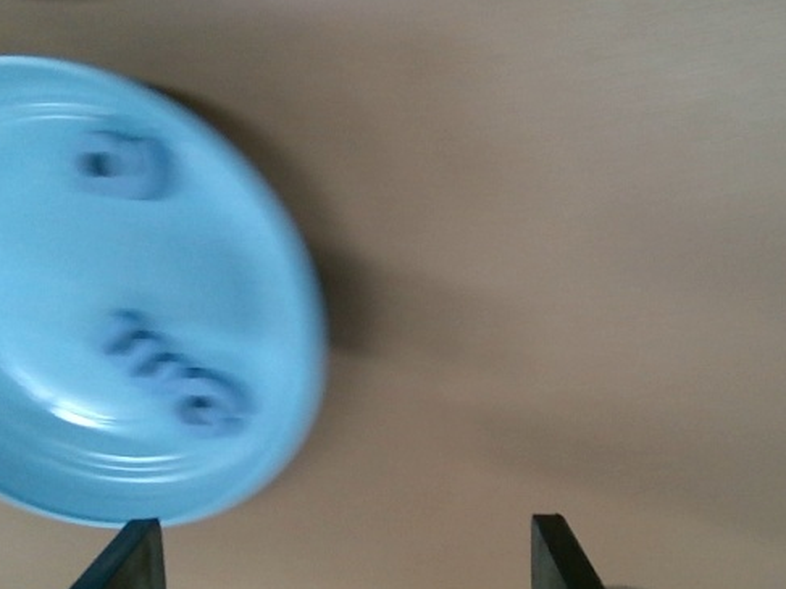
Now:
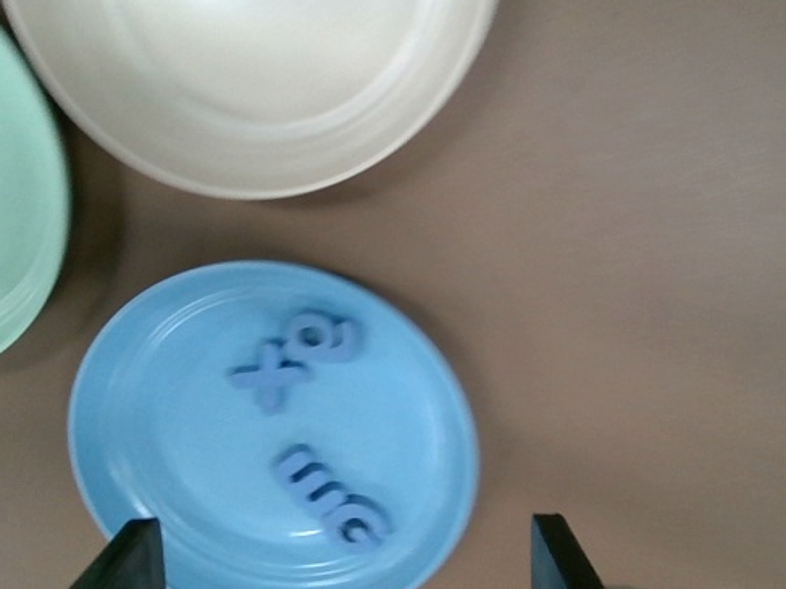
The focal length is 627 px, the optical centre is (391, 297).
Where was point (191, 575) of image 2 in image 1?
[22, 474]
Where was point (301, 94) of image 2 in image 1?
out of view
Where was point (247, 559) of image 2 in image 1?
[89, 453]
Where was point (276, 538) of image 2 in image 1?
[119, 427]
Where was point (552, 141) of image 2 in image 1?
out of view
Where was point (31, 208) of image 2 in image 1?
out of view
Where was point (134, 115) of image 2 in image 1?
out of view
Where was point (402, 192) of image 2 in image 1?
out of view
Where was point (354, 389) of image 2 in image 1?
[172, 233]
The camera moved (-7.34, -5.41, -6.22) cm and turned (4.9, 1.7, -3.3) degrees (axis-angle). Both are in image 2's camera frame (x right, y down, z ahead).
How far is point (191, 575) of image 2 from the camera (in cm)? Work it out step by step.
Same point in image 1: (22, 474)
Lens distortion: small
Without the rotation = (22, 474) rotated by (-4.9, -1.7, 3.3) degrees = (-26, 514)
Shift in x = -26 - 191 = -217 px
Pixels from centre = -26 - 391 = -417 px
Depth = (focal length * move right - pixels from centre * move ahead) / shift = (627 * (-7.34) - (-417) * (-6.22)) / (-217) = (-4602.18 - 2593.74) / (-217) = -7195.92 / (-217) = 33.2 cm
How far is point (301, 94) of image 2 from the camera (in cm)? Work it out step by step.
Same point in image 1: out of view, so can't triangulate
Depth by eye: about 26.6 cm
